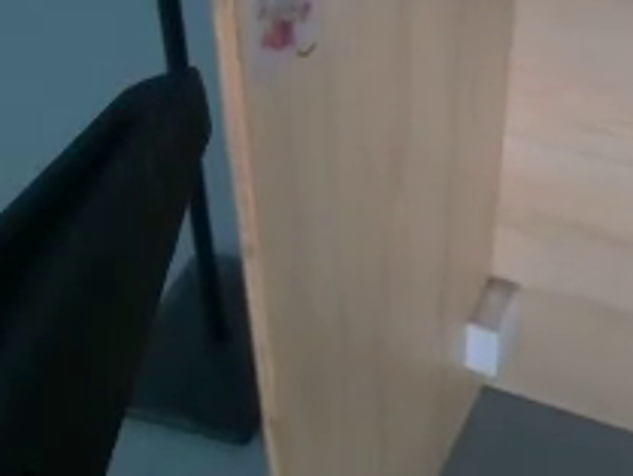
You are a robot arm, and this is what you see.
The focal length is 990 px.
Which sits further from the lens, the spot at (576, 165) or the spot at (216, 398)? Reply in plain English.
The spot at (216, 398).
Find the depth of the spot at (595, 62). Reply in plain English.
The camera is 86.6 cm from the spot at (595, 62).
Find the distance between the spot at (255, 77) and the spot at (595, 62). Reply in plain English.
I get 47.5 cm.
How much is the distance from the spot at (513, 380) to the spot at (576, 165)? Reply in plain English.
My estimate is 34.5 cm.
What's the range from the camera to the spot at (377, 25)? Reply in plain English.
Its depth is about 59.8 cm.
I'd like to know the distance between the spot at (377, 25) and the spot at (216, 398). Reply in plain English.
~70.7 cm
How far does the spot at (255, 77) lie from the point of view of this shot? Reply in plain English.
I'd say 49.1 cm.
